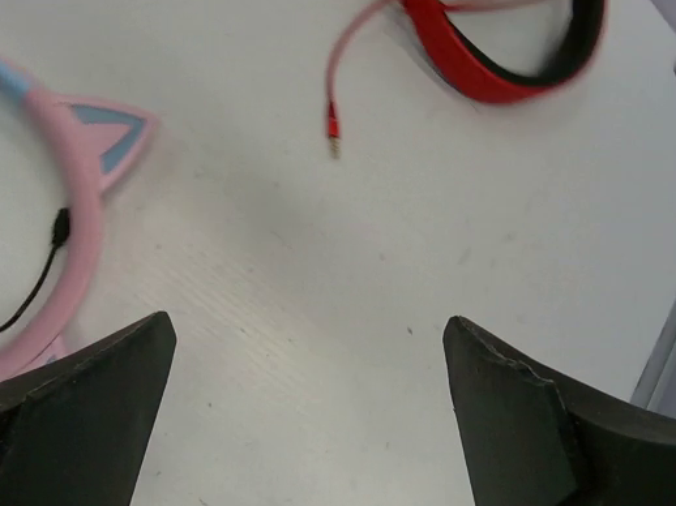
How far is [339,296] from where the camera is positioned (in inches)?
12.59

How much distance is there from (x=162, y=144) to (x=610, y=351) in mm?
358

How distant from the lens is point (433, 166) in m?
0.360

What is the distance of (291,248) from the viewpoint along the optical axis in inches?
12.32

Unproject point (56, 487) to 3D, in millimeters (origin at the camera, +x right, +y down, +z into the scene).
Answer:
(-49, 41, 86)

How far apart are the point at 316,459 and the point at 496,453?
213mm

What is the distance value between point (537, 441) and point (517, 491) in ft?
0.050

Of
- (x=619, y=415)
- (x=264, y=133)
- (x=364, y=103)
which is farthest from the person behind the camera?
(x=364, y=103)

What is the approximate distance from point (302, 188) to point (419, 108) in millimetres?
108

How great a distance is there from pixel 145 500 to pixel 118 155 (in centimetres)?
18.2

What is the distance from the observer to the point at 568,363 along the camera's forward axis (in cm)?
38.0

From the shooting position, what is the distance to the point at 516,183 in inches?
15.20

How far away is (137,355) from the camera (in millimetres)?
123

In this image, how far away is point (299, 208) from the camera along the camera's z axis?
31.9 centimetres

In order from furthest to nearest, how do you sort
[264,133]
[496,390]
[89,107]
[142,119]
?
[264,133], [142,119], [89,107], [496,390]

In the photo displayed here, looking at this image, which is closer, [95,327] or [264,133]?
[95,327]

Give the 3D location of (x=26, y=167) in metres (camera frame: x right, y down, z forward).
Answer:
(-0.164, -0.045, 0.266)

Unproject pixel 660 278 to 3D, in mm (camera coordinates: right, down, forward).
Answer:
(272, 21, 430)

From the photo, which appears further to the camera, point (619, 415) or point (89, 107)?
point (89, 107)

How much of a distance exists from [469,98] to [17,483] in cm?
37.0

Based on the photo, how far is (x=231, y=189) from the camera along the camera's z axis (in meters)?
0.305

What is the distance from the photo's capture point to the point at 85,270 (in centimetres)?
24.9

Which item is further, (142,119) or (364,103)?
(364,103)
